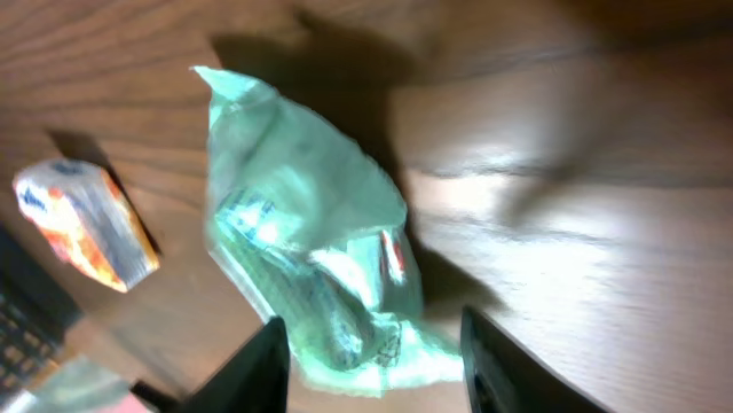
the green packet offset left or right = 14 millimetres to the left.
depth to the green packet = 92 millimetres.
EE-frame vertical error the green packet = 32 millimetres up.
